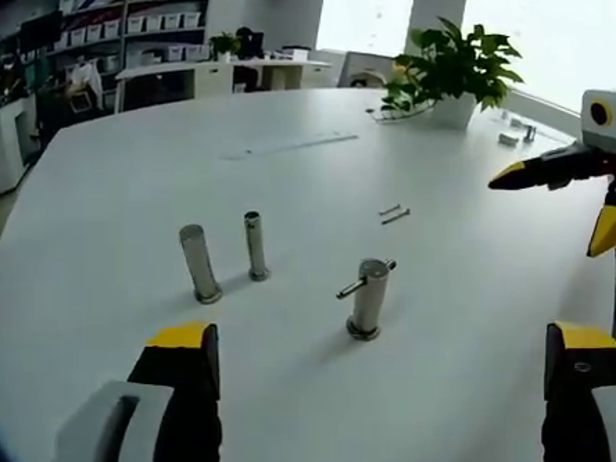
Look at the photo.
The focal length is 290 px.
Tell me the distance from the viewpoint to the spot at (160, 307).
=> 0.7 ft.
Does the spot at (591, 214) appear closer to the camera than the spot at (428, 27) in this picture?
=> Yes.
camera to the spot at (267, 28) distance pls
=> 15.4 ft.
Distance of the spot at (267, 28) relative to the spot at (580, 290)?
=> 19.9 ft.
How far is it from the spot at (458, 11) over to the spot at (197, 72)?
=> 8.3 ft.
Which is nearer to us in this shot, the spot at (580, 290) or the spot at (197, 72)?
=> The spot at (580, 290).
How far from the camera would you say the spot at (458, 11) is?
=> 6.1 ft.
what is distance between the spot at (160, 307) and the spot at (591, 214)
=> 2.3 ft.
